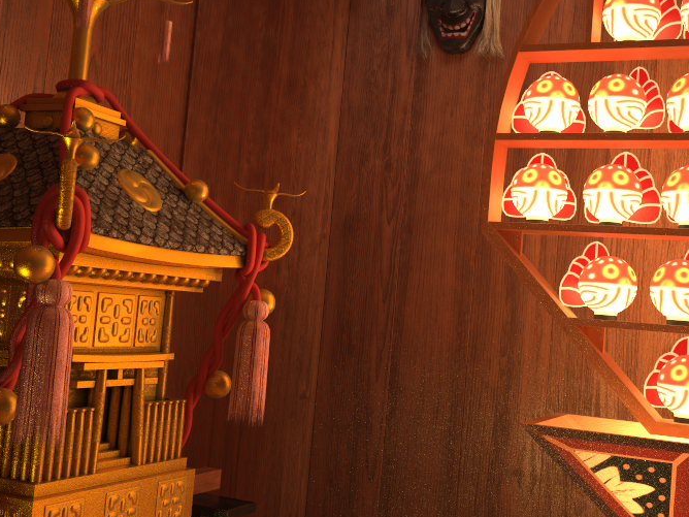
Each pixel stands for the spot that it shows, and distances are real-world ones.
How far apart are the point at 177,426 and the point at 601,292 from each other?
992 millimetres

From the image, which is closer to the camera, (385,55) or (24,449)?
(24,449)

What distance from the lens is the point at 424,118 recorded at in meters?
3.01

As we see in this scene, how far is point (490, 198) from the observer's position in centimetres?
223

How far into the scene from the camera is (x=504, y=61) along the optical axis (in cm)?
290

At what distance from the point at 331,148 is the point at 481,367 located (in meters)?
0.90

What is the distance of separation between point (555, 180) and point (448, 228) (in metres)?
0.80

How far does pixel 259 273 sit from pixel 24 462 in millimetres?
1394

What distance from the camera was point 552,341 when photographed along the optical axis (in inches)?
108

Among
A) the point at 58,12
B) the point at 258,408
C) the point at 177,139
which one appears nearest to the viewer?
the point at 258,408

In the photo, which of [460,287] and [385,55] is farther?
[385,55]

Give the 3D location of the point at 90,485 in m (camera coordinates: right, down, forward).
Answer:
(-0.40, 0.36, 1.50)

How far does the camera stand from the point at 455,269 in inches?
115

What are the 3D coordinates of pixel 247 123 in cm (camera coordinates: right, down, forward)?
(-28, -39, 268)

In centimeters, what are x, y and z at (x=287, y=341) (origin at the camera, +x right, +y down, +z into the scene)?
(-18, 26, 293)

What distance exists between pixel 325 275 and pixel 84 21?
1.69m

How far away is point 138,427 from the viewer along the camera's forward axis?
1.61 meters

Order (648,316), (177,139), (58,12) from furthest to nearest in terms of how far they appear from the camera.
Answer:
1. (648,316)
2. (177,139)
3. (58,12)

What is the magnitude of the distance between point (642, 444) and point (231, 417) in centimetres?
86

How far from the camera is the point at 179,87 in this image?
2.41 meters

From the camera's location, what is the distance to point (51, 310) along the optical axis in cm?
130

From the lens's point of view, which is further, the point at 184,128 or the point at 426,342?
the point at 426,342

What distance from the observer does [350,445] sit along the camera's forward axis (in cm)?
304
